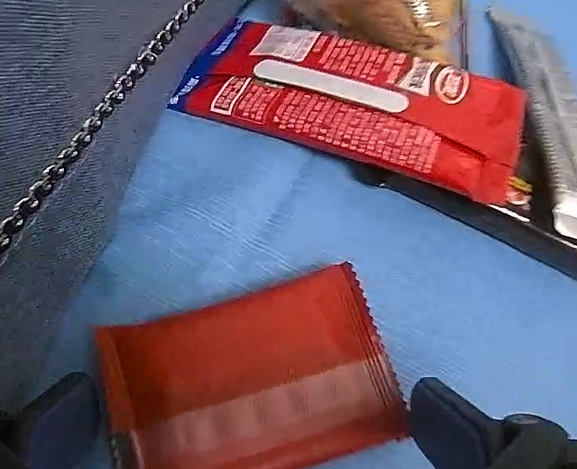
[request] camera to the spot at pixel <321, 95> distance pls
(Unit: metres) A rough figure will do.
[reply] around 0.21 metres
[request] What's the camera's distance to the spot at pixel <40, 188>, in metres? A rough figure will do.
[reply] around 0.14 metres
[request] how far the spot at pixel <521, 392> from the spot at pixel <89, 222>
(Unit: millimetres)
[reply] around 151 millimetres
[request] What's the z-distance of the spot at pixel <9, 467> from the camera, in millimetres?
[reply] around 76 millimetres
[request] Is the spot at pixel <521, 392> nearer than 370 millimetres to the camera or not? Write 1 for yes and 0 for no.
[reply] 1
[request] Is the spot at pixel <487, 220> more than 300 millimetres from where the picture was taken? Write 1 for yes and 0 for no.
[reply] 0
